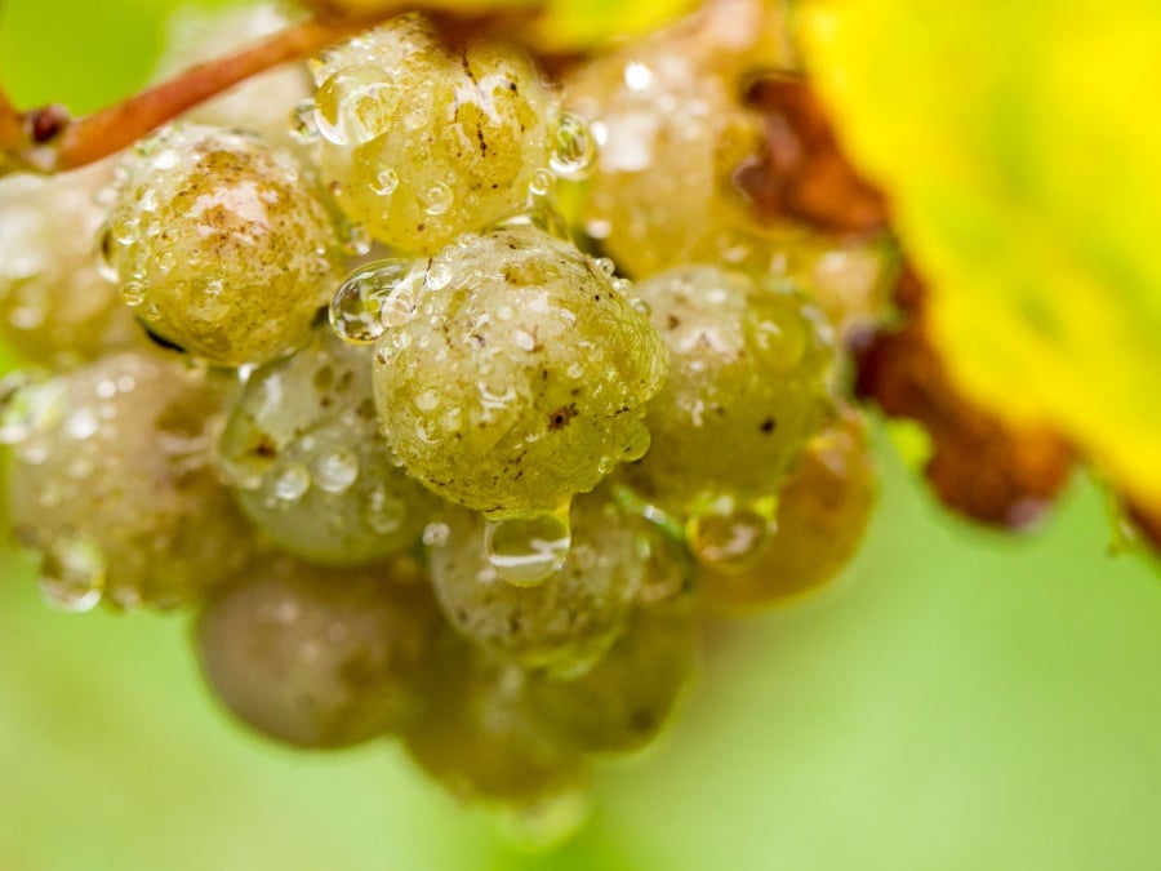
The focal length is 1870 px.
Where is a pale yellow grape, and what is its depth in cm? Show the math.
Location: (517, 376)
Endpoints: (437, 492), (595, 262)
Span in pixels = √((595 - 437)² + (492 - 262)²) = 279 px
Physical span ≈ 1.2 cm
Depth = focal length × physical span / span in pixels = 1870 × 1.2 / 279 = 8.0 cm
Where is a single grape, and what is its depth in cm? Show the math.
Location: (125, 485)
Endpoints: (105, 359), (146, 604)
Span in pixels = √((146 - 105)² + (604 - 359)²) = 248 px
Physical span ≈ 1.3 cm
Depth = focal length × physical span / span in pixels = 1870 × 1.3 / 248 = 9.8 cm
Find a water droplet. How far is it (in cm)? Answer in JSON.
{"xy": [529, 546], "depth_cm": 8.7}
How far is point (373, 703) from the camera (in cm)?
10.5
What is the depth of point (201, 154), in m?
0.087
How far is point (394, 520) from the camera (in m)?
0.092
